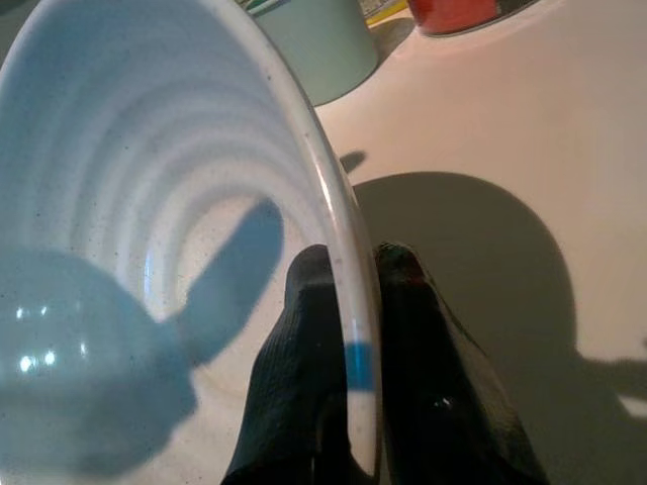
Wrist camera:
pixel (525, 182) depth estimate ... 0.153 meters.
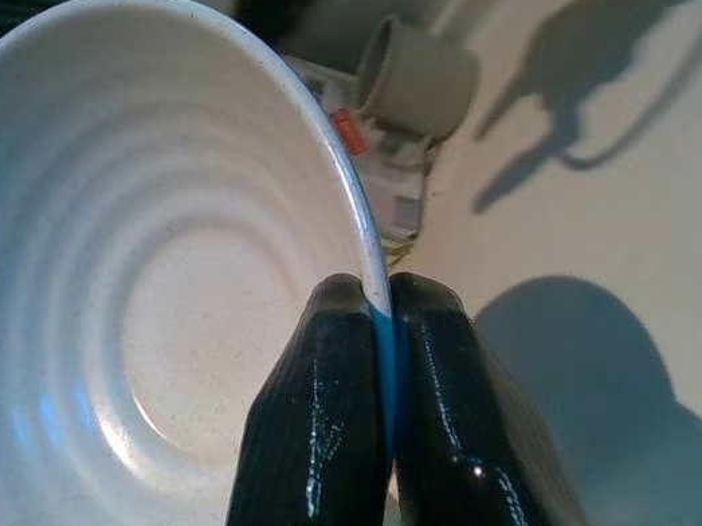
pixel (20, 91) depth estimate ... 0.140 meters.
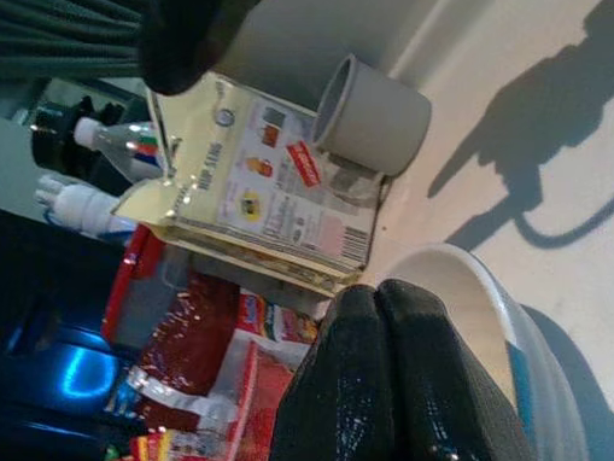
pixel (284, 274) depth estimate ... 0.480 meters.
